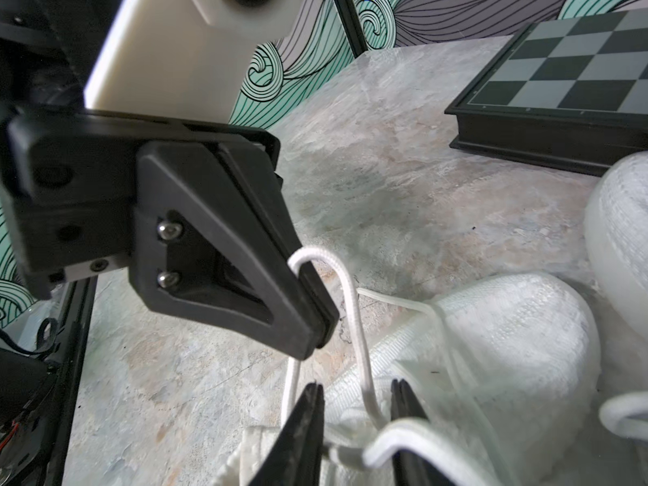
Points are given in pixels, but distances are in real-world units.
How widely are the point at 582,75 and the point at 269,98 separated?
1.976 feet

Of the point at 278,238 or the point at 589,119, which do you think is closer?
the point at 278,238

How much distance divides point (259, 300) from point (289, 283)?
2.0 centimetres

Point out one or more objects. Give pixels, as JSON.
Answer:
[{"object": "lace strand", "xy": [362, 350]}]

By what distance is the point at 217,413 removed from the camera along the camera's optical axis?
8.96 inches

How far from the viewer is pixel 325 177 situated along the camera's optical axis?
0.38 metres

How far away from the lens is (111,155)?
0.289 ft

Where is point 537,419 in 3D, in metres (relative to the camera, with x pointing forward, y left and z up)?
(0.108, -0.091, -0.070)

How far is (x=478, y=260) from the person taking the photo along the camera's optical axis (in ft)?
0.63

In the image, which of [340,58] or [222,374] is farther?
[340,58]

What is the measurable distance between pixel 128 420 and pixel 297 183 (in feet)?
0.99

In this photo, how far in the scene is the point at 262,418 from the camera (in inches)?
8.06

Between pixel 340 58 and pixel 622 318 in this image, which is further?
pixel 340 58

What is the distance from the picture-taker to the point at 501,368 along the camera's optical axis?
12.3 centimetres

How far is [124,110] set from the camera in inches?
3.76

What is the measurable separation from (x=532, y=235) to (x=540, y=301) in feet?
0.25

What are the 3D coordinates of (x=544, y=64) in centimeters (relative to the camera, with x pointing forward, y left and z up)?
(21.9, -19.5, 14.7)

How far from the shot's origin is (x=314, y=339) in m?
0.09
